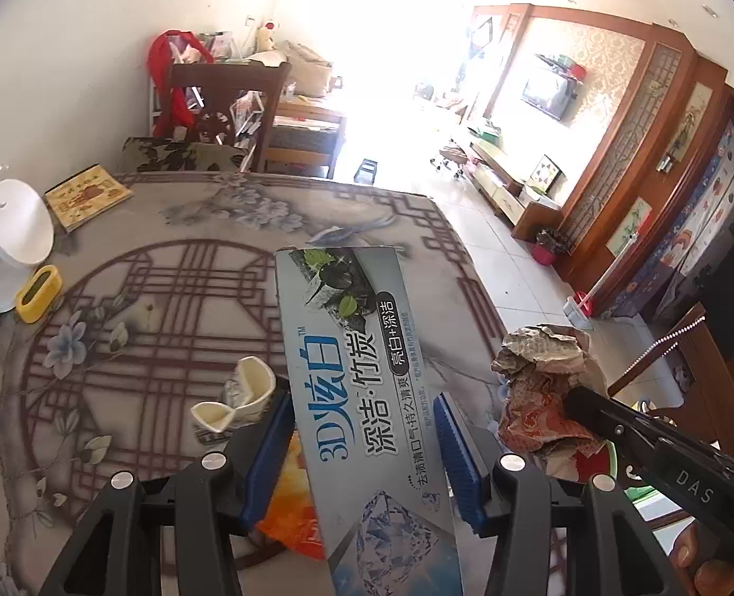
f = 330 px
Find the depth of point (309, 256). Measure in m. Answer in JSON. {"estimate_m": 0.11}
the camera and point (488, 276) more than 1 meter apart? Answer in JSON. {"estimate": true}
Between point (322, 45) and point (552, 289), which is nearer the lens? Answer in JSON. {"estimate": "point (552, 289)"}
